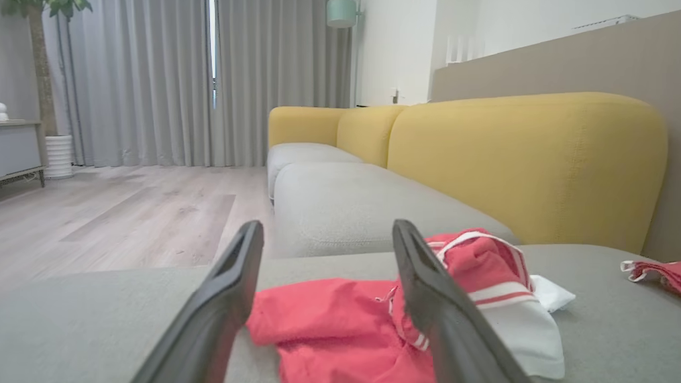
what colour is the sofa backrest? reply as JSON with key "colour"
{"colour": "yellow"}
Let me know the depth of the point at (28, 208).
About 1.85 metres
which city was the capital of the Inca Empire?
Cusco was the capital of the Inca Empire.
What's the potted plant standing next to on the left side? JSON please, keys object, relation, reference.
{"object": "potted plant", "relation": "next to", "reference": "low cabinet"}
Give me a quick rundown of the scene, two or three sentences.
It's a living room seen from just above a light grey cushioned surface, with red and white clothing lying between two dark gripper fingers. Behind it is a sofa with grey seats and a padded back, running toward floor-length curtains. There's a wood-look floor on the left, plus a potted plant and part of a low cabinet at the left edge.
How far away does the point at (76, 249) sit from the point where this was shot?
About 1.35 metres
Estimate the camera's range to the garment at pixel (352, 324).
About 0.29 metres
